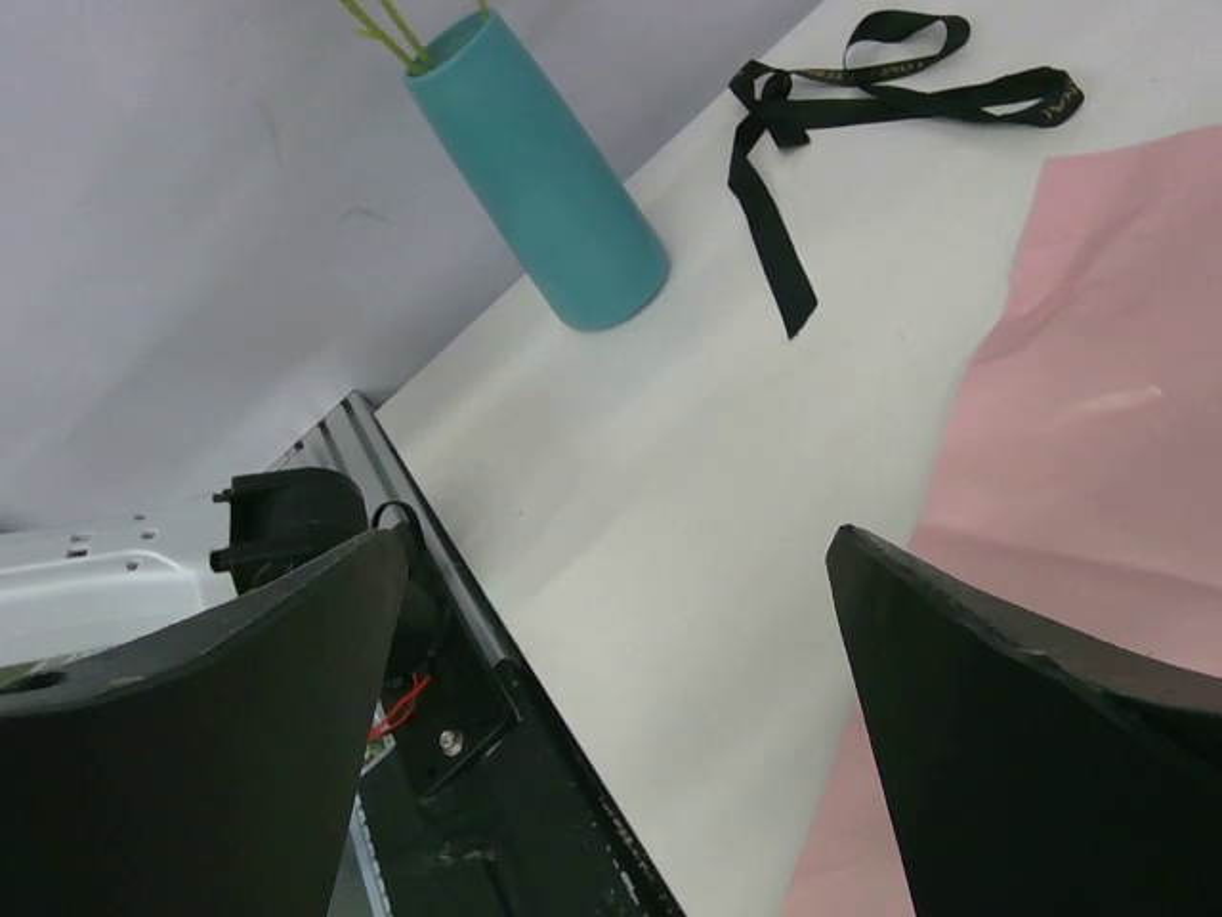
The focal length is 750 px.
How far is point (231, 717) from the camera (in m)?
0.085
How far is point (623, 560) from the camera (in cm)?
44.6
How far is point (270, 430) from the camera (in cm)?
69.1
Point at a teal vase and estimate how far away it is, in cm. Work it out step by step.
Pixel: (554, 195)
Opposite edges: (486, 208), (590, 138)
Size in pixels = sqrt((590 - 486)^2 + (208 - 138)^2) = 125 px
Physical size ≈ 8.4 cm
Distance = focal length * physical size / size in pixels = 750 * 8.4 / 125 = 50.4 cm
